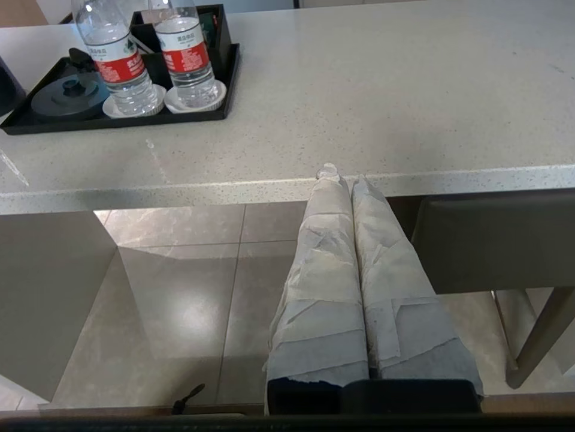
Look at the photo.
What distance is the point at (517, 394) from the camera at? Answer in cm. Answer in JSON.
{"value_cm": 110.4}
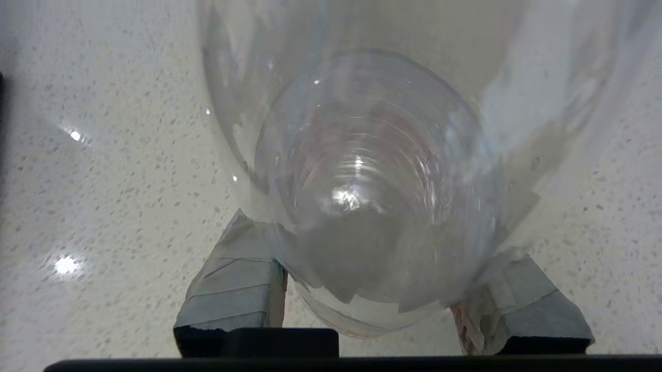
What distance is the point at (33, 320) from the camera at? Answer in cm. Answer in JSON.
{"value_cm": 14.7}
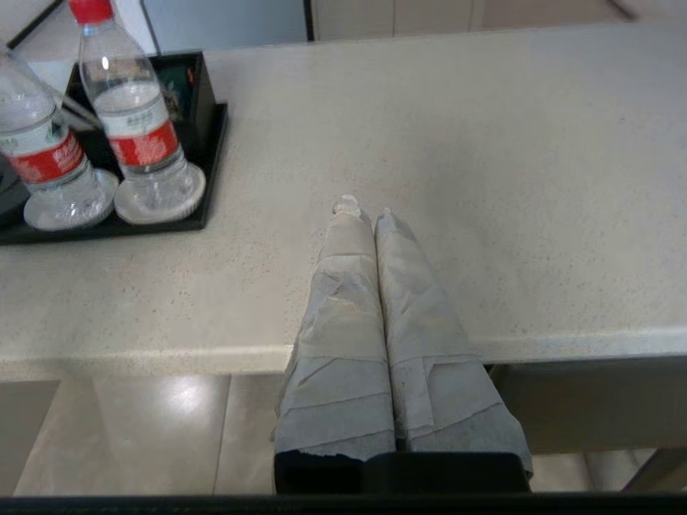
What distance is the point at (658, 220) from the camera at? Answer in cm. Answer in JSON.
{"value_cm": 45.0}
